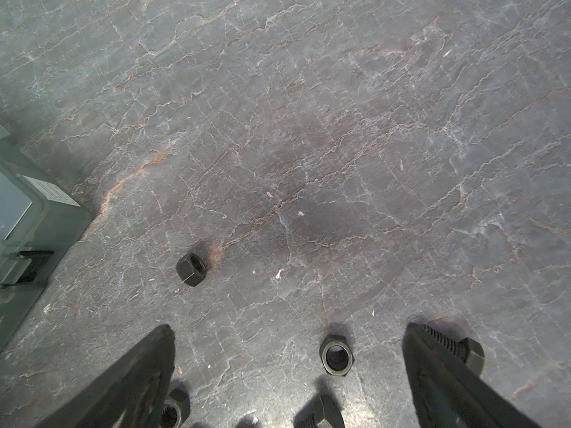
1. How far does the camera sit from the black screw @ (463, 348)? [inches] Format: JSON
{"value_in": 5.9}
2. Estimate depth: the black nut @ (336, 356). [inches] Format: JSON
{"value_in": 6.7}
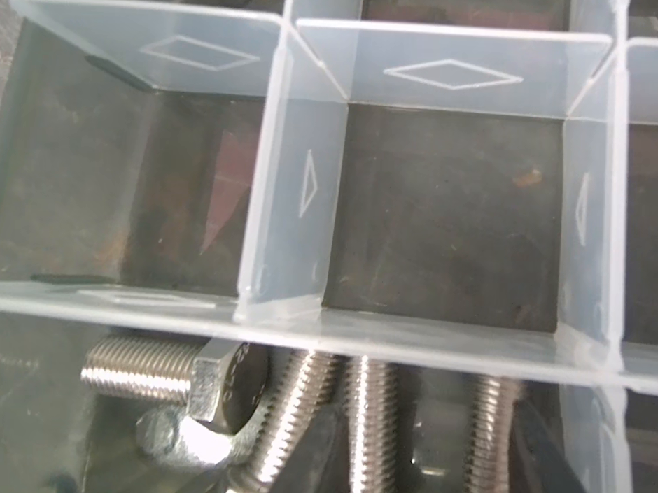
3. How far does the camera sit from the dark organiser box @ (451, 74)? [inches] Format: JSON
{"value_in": 4.6}
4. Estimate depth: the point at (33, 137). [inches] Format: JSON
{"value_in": 5.5}
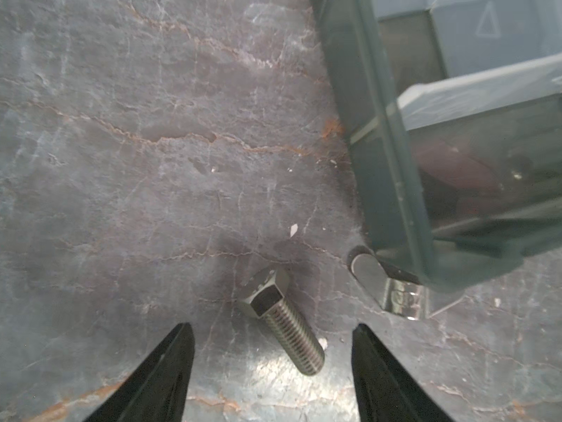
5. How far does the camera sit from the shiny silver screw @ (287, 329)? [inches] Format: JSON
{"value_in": 4.4}
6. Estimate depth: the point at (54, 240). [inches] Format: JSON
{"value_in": 4.5}
